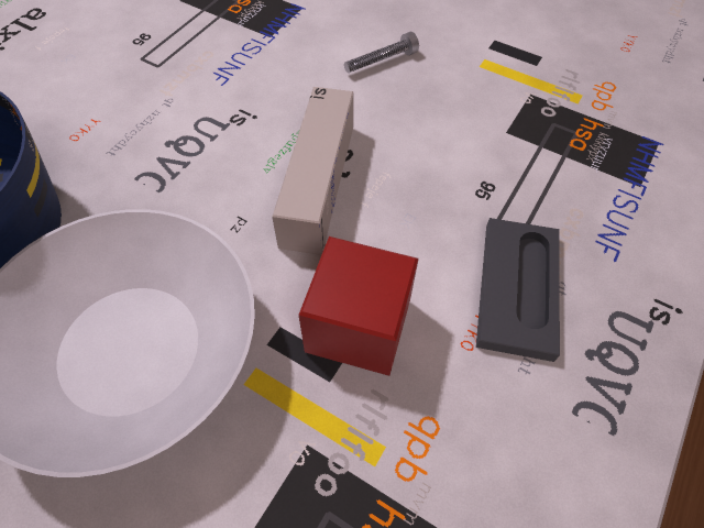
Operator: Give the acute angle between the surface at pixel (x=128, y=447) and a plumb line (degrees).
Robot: 48 deg.
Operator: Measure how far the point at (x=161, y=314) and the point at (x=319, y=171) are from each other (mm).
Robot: 112 mm.
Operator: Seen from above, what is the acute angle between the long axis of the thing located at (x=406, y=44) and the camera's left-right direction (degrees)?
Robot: 31 deg.
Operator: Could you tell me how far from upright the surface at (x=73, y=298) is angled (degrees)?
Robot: 52 deg.
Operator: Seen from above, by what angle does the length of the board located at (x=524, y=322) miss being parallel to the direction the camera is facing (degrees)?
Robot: 11 deg.
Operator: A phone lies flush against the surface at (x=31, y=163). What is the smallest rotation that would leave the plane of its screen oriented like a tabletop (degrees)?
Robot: 83 deg.
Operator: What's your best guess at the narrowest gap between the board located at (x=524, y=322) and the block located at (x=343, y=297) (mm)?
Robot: 36 mm.
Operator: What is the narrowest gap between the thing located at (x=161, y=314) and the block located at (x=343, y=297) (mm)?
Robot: 21 mm.
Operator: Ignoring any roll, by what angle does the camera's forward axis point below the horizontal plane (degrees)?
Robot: 58 deg.
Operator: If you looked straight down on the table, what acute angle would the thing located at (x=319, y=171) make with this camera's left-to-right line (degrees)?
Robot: 80 deg.
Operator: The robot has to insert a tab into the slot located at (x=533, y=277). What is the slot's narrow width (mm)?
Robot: 16 mm.
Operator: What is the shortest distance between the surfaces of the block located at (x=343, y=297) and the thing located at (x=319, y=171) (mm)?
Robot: 17 mm.
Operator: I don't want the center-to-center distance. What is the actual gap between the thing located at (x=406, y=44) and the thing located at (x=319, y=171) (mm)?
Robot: 47 mm.
